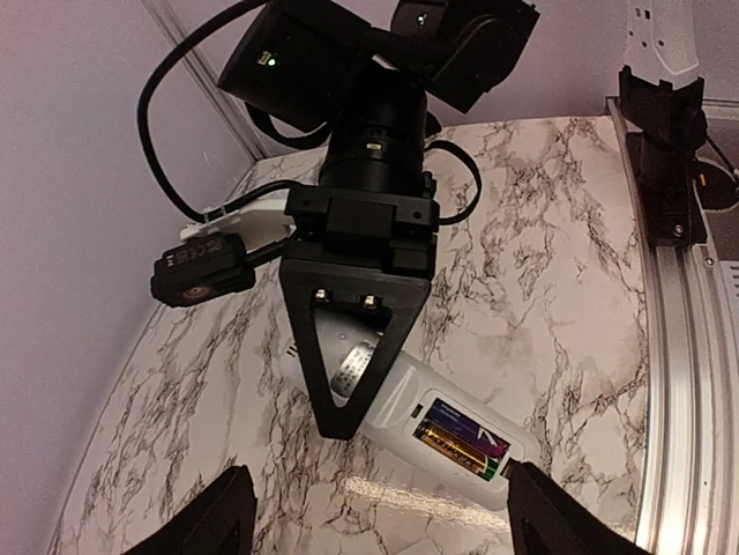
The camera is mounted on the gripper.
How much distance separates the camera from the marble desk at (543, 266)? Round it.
approximately 37 centimetres
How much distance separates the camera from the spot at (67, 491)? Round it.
approximately 44 centimetres
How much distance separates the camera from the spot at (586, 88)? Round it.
approximately 50 centimetres
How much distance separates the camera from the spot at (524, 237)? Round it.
approximately 40 centimetres
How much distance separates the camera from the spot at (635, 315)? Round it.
approximately 30 centimetres
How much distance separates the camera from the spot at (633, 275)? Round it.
approximately 32 centimetres
